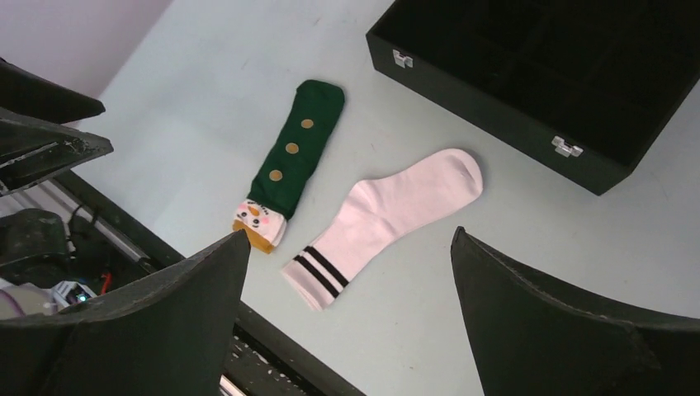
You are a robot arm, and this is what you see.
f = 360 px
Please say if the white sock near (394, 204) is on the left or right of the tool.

Right.

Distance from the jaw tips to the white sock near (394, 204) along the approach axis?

8.2 in.

